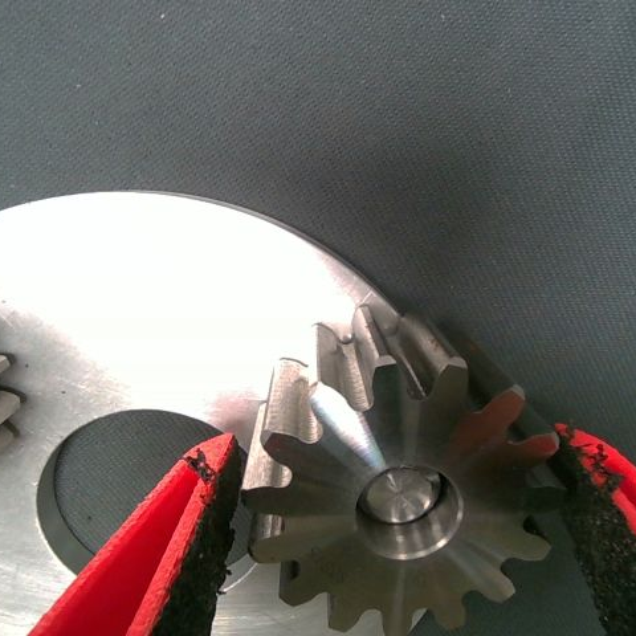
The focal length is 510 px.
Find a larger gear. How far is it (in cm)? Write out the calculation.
Location: (386, 489)
Opposite edges: (375, 608), (435, 333)
Apparent span = √((435 − 375)² + (608 − 333)²) = 281 px
Actual span ≈ 4.6 cm
Depth = focal length × actual span ÷ apparent span = 510 × 4.6 ÷ 281 = 8.3 cm
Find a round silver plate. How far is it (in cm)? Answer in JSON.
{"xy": [126, 301], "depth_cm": 9.6}
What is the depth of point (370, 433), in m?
0.075
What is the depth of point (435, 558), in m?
0.082
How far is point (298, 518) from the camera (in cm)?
7.8
